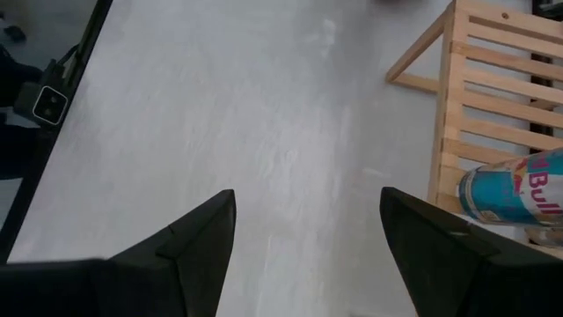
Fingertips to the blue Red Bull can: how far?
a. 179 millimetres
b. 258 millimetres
a.
